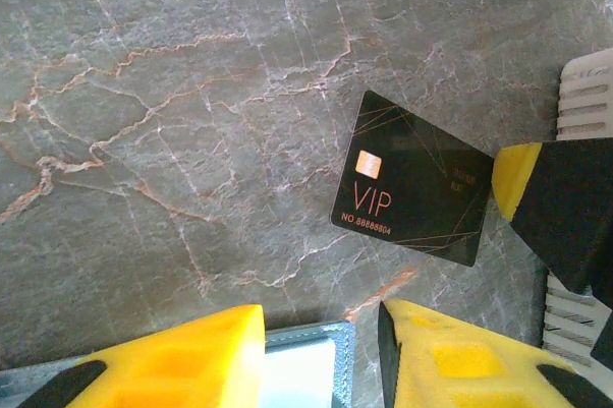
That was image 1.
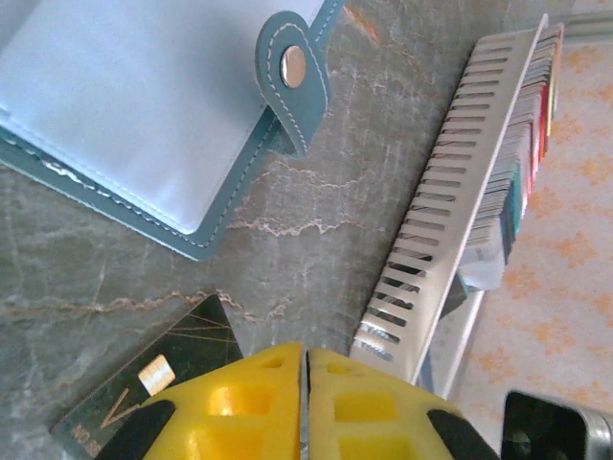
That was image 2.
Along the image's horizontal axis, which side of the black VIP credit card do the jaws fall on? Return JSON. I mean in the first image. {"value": "left"}
